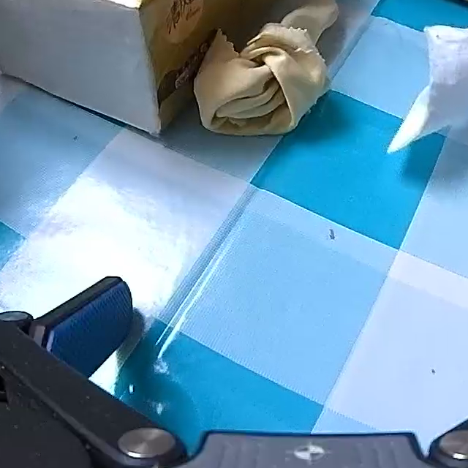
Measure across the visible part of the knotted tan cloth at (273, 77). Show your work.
Real size ≈ 3.6 cm
Edges: (257, 32), (293, 129)
Size in pixels = √((293 − 257)² + (129 − 32)²) = 103 px
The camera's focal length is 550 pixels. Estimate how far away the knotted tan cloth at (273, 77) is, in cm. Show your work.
Distance from the camera = focal length × real size ÷ size in pixels = 550 × 3.6 ÷ 103 = 19.2 cm
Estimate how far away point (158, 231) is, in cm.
17.1
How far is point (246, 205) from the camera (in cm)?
18.0
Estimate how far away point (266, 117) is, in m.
0.194
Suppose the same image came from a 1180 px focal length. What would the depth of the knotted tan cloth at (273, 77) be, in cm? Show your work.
Distance from the camera = focal length × real size ÷ size in pixels = 1180 × 3.6 ÷ 103 = 41.2 cm
